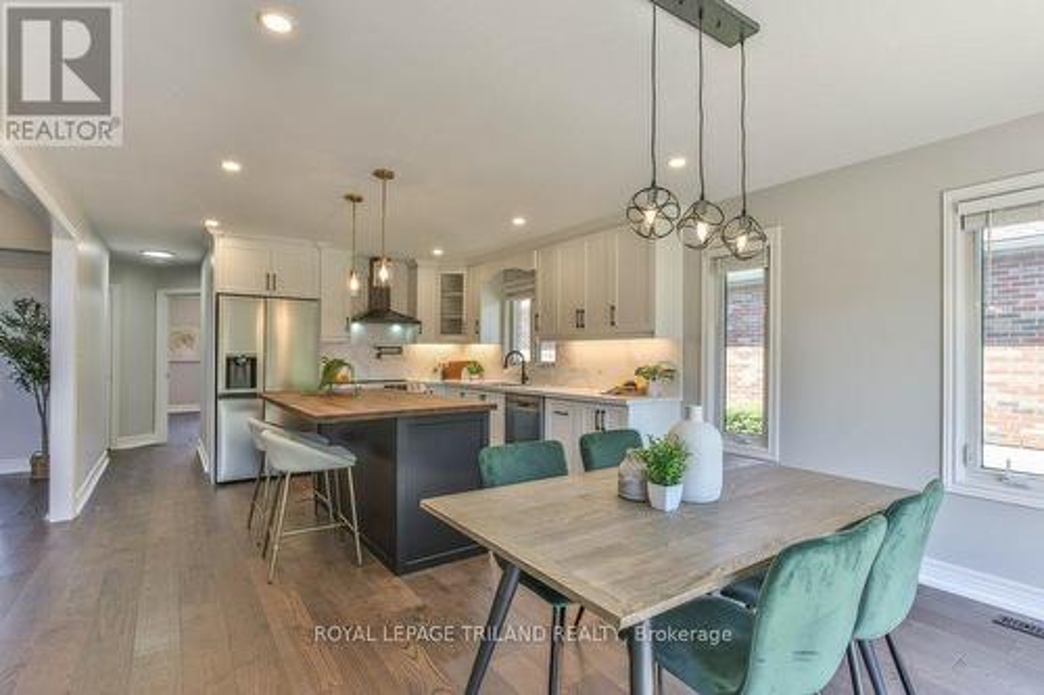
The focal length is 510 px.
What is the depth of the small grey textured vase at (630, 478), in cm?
178.6
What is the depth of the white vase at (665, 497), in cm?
167.9
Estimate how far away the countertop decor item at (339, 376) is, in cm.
401.6
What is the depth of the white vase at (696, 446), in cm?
177.0
